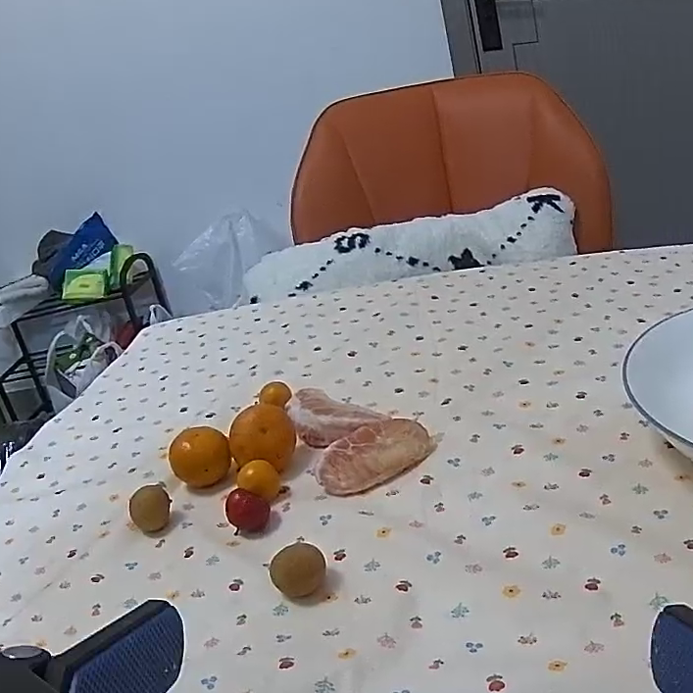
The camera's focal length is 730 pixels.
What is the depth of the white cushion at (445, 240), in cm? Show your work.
Physical span ≈ 47.4 cm
Edges: (244, 276), (572, 218)
Apparent span = √((572 - 244)² + (276 - 218)²) = 333 px
Distance = focal length × physical span / apparent span = 730 × 47.4 / 333 = 103.9 cm
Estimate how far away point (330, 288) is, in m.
0.976
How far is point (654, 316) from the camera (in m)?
0.548
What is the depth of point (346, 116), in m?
1.060
